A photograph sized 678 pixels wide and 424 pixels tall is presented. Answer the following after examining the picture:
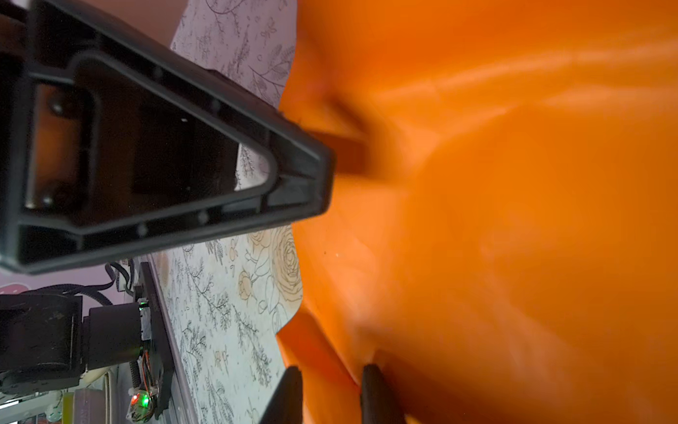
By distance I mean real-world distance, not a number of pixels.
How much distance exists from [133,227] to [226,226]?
2.5 centimetres

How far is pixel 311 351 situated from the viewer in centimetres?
12.1

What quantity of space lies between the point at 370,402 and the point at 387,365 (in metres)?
0.020

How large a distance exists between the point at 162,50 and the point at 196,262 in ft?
0.755

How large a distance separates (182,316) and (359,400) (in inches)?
10.18

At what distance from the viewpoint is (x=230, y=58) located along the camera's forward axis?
0.223 meters

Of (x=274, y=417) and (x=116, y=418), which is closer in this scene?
(x=274, y=417)

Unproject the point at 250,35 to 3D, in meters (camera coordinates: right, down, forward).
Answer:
(-0.054, -0.101, 0.195)

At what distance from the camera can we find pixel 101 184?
8.6 cm

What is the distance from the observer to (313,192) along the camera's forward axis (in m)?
0.074

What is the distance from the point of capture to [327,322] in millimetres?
121

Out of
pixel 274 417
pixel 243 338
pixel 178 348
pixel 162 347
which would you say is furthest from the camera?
pixel 162 347

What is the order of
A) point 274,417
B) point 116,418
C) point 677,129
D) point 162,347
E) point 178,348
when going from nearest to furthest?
point 677,129 → point 274,417 → point 178,348 → point 162,347 → point 116,418

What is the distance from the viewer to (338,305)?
11.6 cm

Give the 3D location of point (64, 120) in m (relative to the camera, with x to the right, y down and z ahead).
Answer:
(-0.071, -0.022, 0.082)

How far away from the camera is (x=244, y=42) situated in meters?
0.202

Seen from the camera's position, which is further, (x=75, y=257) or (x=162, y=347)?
(x=162, y=347)

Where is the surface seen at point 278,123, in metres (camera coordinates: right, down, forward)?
(-0.014, -0.019, 0.074)

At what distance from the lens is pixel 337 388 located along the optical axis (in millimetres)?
111

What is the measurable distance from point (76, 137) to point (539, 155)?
0.107m

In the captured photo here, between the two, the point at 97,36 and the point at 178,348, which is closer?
the point at 97,36

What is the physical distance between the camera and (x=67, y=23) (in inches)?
2.99

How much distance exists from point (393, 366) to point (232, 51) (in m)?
0.209
